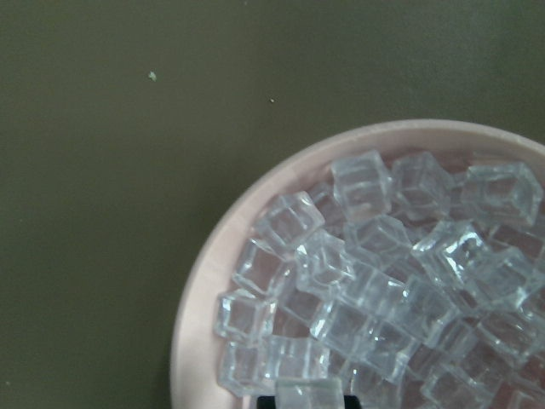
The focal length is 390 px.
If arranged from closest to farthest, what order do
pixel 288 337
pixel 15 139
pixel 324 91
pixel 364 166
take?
pixel 364 166, pixel 288 337, pixel 324 91, pixel 15 139

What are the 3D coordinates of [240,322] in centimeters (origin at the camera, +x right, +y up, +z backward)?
(-1.6, -5.8, -19.1)

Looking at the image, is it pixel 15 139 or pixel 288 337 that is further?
pixel 15 139

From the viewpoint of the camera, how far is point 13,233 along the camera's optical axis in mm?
274

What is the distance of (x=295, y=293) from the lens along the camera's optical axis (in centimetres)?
19.8

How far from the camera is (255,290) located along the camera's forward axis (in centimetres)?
19.7

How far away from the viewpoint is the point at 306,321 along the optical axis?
0.20 metres

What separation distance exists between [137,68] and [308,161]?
163mm

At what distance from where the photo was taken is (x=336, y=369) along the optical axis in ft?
0.64

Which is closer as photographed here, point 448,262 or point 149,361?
point 448,262

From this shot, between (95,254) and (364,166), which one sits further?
(95,254)

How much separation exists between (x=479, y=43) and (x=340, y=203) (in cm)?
15.3

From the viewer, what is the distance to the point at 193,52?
0.871ft

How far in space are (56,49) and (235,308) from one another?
0.22 meters

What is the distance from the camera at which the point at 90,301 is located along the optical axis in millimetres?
266

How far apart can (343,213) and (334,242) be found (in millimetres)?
15

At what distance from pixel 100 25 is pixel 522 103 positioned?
0.925 ft

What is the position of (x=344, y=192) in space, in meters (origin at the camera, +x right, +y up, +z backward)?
(0.033, 0.005, -0.183)

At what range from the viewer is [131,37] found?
0.888 feet

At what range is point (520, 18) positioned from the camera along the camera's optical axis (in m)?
0.24

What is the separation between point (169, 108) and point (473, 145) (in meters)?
0.19

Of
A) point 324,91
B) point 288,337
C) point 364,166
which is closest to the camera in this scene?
point 364,166

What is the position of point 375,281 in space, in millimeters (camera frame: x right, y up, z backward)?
(50, -38, -192)
